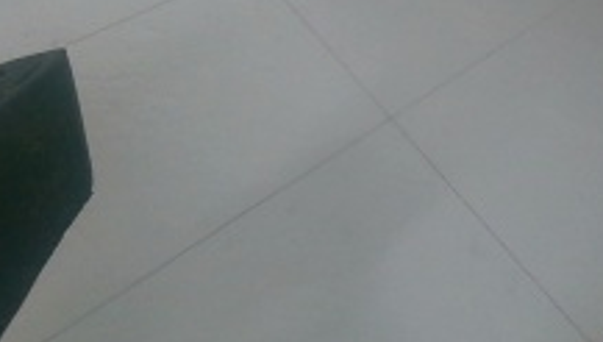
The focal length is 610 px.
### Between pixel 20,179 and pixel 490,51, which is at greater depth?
pixel 490,51

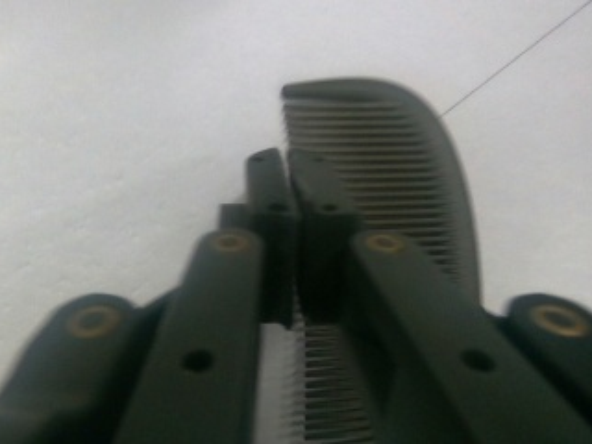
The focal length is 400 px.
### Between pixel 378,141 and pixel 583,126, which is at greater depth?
pixel 583,126

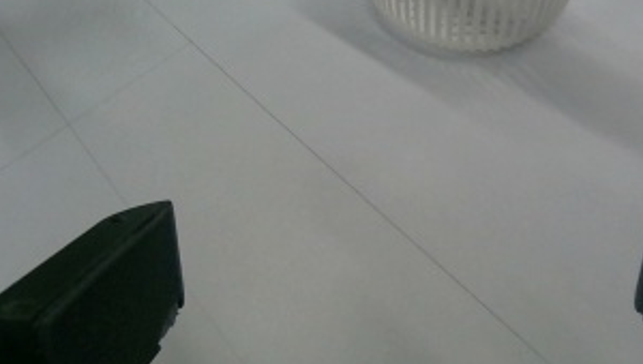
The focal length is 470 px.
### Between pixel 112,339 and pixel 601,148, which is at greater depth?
pixel 601,148

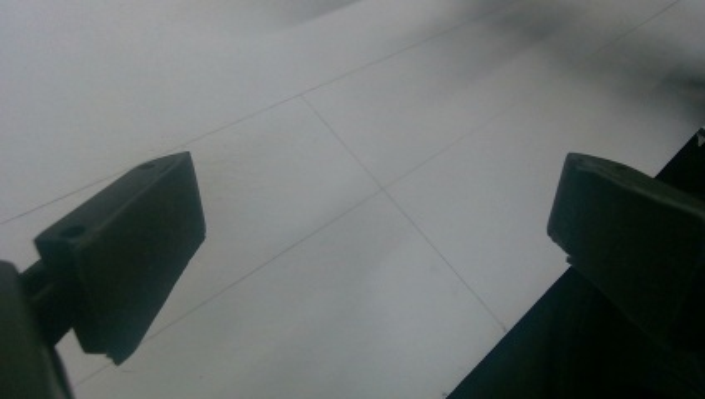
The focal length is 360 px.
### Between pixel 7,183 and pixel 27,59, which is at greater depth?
pixel 27,59

